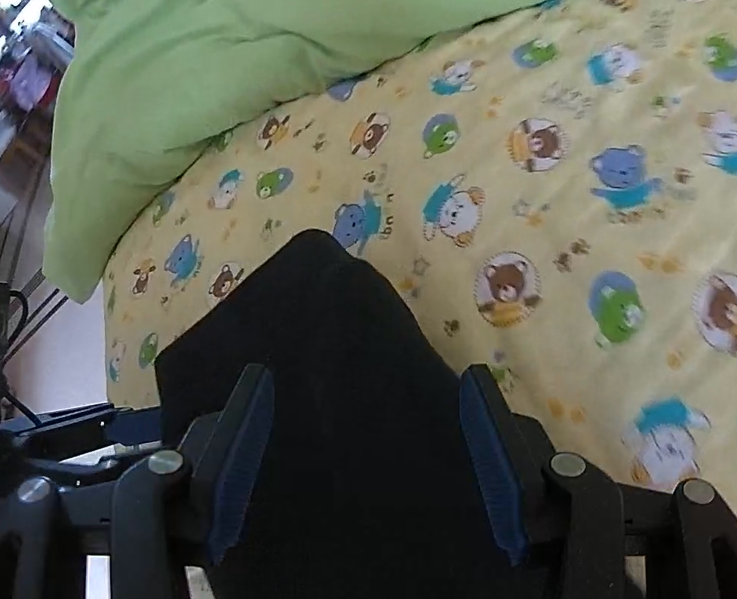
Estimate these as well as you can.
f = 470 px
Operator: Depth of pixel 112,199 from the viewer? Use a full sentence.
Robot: In this image, the depth of pixel 112,199 is roughly 0.321 meters.
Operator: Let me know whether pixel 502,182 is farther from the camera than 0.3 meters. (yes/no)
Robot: no
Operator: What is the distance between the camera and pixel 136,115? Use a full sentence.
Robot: The camera sees pixel 136,115 at a depth of 0.305 meters.
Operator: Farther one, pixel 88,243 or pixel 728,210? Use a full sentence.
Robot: Of pixel 88,243 and pixel 728,210, the more remote from the camera is pixel 88,243.
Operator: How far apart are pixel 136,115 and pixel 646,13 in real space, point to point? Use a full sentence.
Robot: As the crow flies, pixel 136,115 to pixel 646,13 is 0.358 meters.
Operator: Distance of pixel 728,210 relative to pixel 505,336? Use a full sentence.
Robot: Measured point to point, pixel 505,336 and pixel 728,210 are 0.109 meters apart.
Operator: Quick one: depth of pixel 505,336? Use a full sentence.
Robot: From the look of it, pixel 505,336 is 0.180 meters from the camera.
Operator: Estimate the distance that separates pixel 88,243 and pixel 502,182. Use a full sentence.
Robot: Between pixel 88,243 and pixel 502,182, the distance is 0.331 meters.
